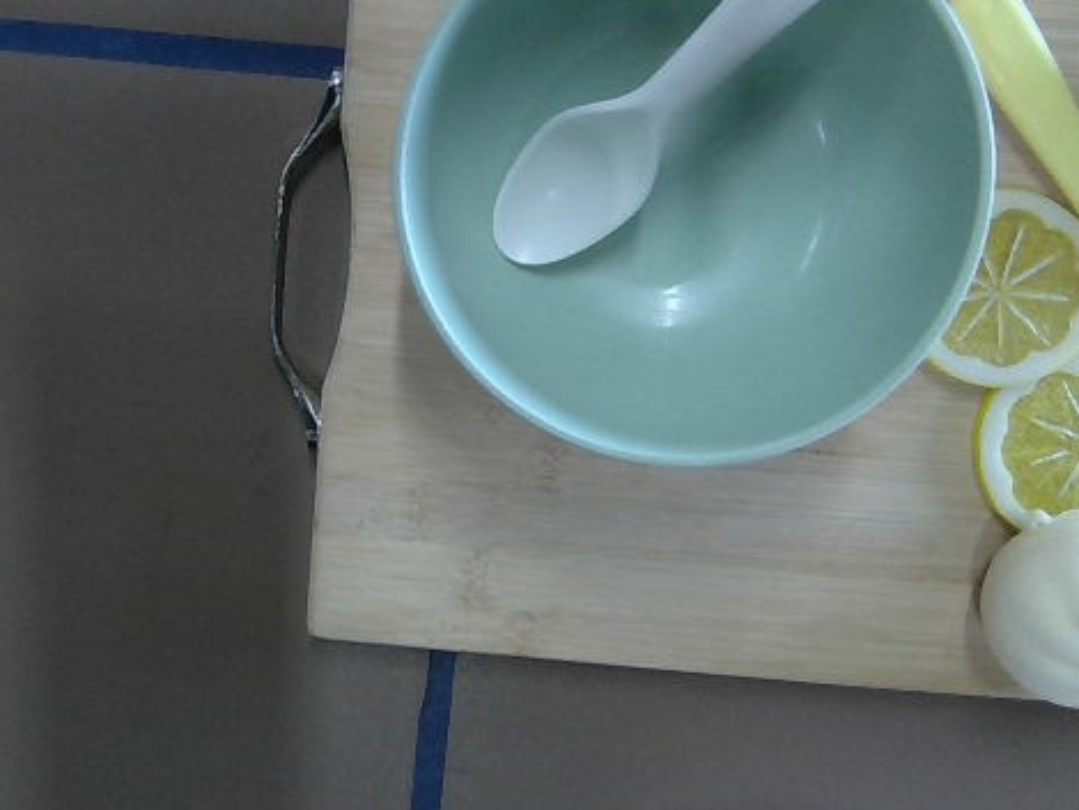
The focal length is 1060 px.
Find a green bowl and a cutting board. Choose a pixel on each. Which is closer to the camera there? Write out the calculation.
Green bowl: pixel (795, 262), depth ~ 28.7 cm
Cutting board: pixel (825, 563), depth ~ 32.6 cm
Depths: 28.7 < 32.6
Closer to the camera: green bowl
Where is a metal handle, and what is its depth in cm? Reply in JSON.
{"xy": [327, 136], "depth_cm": 33.2}
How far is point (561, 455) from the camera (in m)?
0.326
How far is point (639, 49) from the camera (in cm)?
29.0
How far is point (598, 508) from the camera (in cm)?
32.7
